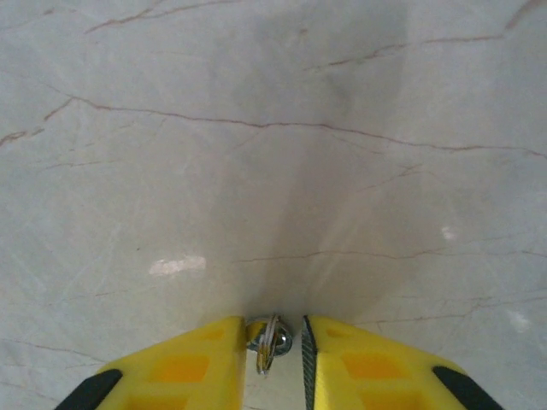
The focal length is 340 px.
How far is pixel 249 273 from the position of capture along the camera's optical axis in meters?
0.088

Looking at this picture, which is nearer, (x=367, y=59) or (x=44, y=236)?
(x=367, y=59)

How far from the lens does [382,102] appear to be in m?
0.068

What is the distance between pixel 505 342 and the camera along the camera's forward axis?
0.085 meters

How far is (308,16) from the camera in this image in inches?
2.52

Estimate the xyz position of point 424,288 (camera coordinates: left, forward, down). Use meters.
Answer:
(-0.038, 0.082, 0.020)

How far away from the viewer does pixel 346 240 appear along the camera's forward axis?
8.1cm

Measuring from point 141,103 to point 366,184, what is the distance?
53 mm

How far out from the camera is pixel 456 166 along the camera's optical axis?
2.78 inches

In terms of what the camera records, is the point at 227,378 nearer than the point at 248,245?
Yes

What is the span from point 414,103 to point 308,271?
4.6 cm

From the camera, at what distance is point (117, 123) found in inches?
3.06

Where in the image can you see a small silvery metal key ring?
(271, 341)

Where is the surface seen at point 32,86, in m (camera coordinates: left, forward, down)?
(0.055, 0.077, -0.028)

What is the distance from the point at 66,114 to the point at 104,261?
0.133 ft

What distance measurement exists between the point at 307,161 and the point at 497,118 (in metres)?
0.039

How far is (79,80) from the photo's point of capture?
75mm
